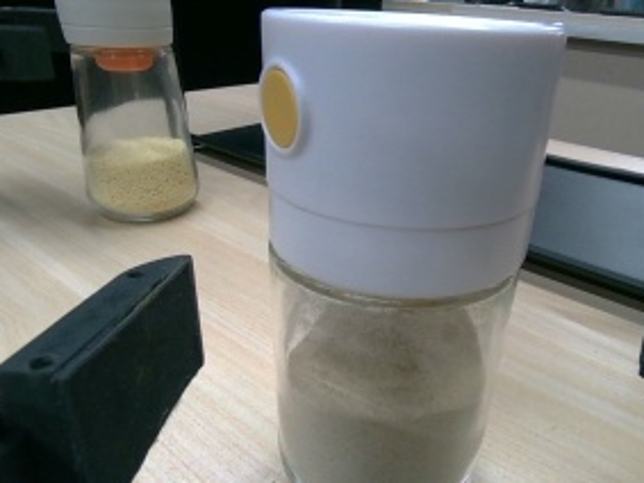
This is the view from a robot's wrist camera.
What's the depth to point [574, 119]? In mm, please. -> 1475 mm
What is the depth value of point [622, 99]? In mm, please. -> 1358 mm
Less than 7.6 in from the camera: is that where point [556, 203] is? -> No
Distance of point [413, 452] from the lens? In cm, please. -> 12.6 cm
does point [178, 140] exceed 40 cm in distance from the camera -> No
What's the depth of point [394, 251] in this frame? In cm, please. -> 9.7 cm
